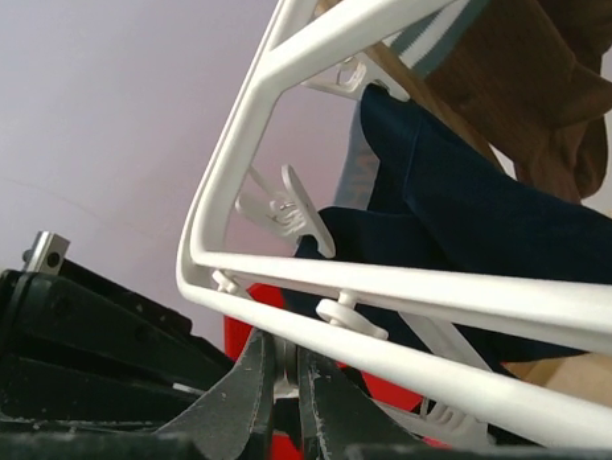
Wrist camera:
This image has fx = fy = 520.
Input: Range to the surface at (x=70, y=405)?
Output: 7.3 in
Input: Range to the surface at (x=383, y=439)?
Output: 2.9 in
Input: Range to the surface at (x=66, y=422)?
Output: 7.3 in
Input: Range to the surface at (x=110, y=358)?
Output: 7.7 in
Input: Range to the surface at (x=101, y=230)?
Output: 28.0 in
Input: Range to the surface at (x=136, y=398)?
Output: 7.8 in
